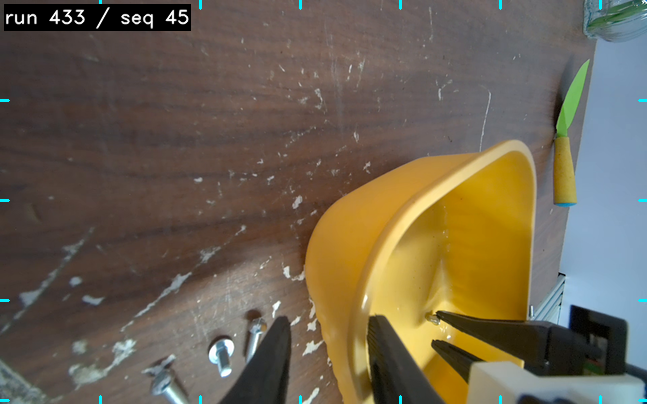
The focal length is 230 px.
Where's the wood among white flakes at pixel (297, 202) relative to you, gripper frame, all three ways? left: 1.6 cm, then up: 2.8 cm, then forward: 5.4 cm
